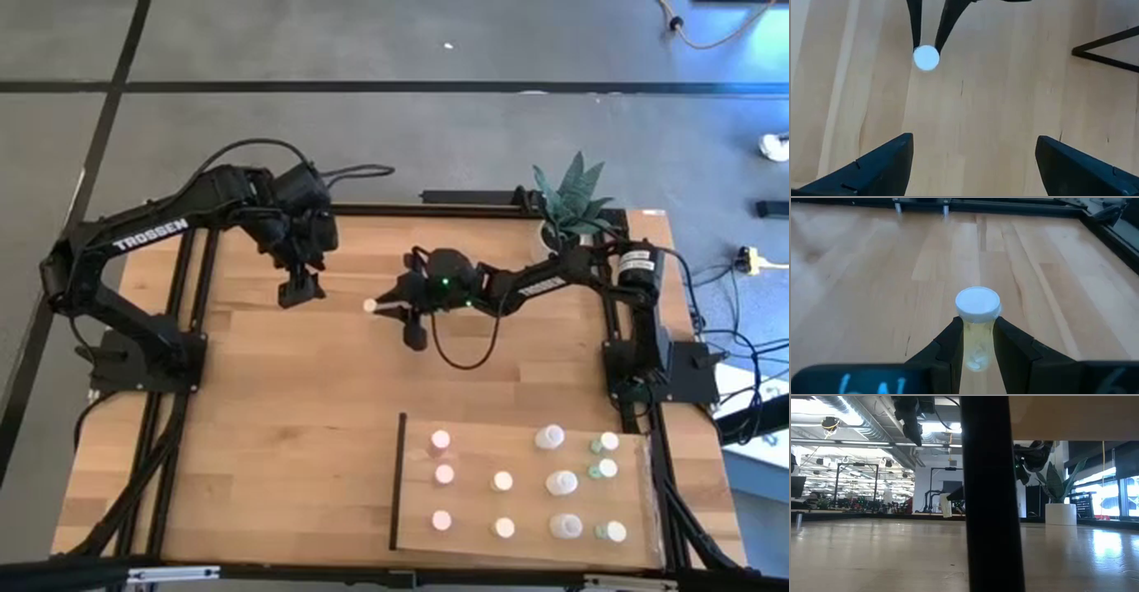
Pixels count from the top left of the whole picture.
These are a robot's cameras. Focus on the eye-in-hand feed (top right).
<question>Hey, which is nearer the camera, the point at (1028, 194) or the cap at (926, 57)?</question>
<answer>cap at (926, 57)</answer>
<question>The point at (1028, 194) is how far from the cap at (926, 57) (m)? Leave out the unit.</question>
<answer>0.251</answer>
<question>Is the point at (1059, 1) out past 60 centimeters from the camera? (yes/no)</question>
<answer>No</answer>
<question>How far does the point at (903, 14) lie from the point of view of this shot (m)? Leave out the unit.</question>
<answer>0.330</answer>
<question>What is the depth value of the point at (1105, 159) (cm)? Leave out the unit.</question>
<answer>39.0</answer>
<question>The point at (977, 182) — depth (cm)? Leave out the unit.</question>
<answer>33.4</answer>
